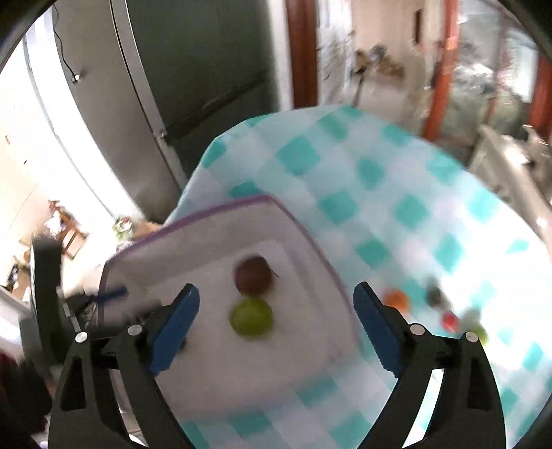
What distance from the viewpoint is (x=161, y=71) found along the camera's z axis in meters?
0.360

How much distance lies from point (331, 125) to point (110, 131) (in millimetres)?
748

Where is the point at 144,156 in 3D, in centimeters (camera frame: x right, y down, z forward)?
(-45.8, -25.0, 59.3)

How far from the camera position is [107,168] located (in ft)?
2.605

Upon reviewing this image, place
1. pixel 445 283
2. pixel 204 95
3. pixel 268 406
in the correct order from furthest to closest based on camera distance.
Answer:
pixel 204 95
pixel 445 283
pixel 268 406

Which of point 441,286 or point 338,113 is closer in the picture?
point 441,286

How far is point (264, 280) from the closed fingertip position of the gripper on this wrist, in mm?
164

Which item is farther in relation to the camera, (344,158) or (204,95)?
(204,95)

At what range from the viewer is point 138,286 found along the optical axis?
1.067ft

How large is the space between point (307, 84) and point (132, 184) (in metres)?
1.023

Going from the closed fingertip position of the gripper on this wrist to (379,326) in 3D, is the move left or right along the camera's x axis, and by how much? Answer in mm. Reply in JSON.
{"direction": "right", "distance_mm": 45}

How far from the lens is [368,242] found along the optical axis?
36.6 cm

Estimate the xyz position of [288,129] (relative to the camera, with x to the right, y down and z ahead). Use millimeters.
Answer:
(18, -157, 305)

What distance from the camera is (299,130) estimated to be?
0.309 m

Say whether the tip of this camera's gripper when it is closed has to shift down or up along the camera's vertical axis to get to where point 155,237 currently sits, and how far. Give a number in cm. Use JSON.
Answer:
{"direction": "up", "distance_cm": 2.5}

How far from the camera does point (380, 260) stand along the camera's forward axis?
0.346 meters

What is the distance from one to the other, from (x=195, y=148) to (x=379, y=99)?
3.056 m

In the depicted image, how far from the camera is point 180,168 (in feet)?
1.879

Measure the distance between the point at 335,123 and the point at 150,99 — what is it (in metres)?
0.448

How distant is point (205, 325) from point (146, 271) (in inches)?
5.45

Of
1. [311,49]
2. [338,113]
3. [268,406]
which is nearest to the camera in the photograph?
[268,406]

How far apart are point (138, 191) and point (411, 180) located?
1.070 m

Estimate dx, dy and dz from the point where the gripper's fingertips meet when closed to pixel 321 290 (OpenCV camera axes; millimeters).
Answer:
(57, 43, 138)

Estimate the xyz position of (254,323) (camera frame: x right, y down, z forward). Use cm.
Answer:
(-3.0, 12.2, 25.6)

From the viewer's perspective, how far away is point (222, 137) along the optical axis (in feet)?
0.935

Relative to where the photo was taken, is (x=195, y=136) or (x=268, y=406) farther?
(x=195, y=136)

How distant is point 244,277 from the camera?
0.291 m
